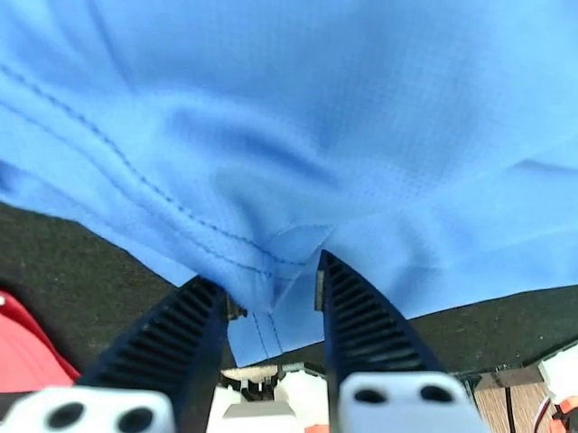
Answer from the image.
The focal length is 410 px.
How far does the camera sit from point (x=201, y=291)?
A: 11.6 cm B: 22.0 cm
A: 11.6 cm
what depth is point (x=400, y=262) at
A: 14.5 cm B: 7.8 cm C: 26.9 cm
A: 14.5 cm
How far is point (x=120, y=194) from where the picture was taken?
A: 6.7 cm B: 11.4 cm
B: 11.4 cm
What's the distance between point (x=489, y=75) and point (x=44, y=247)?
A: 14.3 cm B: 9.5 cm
A: 14.3 cm
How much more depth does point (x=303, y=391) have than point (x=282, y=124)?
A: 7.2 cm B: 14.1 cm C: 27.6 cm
B: 14.1 cm
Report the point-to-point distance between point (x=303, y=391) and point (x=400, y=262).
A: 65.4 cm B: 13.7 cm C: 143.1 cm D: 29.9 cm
B: 13.7 cm
